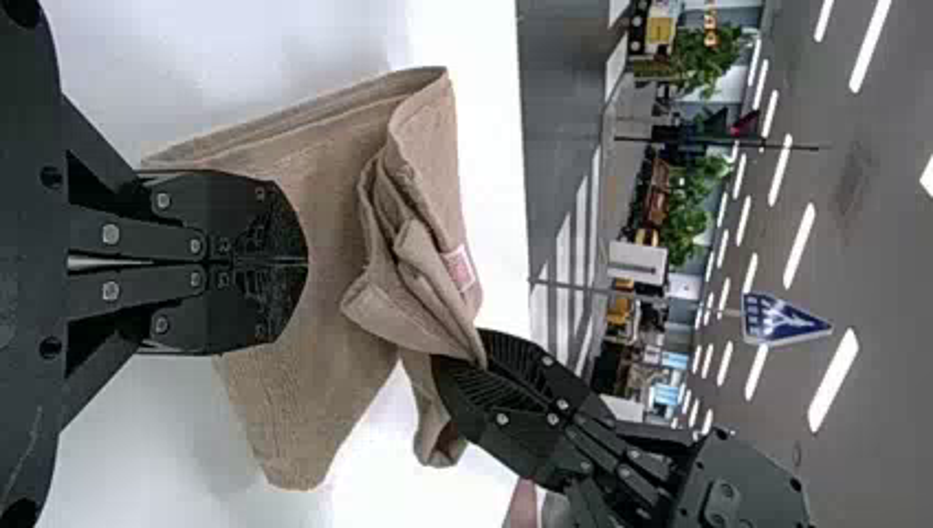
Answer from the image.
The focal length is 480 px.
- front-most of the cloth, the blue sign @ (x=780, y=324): The cloth.
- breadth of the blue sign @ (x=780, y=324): 0.48m.
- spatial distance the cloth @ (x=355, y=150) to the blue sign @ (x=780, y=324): 3.44m.
